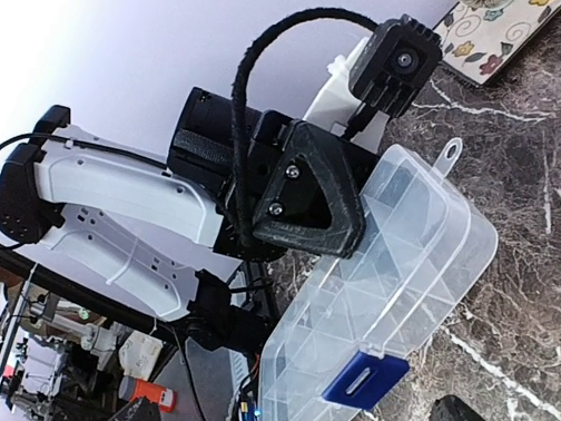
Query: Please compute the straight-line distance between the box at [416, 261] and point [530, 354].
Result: 226 mm
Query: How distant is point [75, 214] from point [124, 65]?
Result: 288 mm
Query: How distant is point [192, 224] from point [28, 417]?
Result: 3358 mm
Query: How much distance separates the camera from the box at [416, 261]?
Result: 101 mm
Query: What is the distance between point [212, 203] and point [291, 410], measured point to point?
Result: 212 mm
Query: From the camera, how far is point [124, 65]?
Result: 535 mm
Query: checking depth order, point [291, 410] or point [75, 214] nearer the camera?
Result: point [291, 410]
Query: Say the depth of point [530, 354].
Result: 235 mm
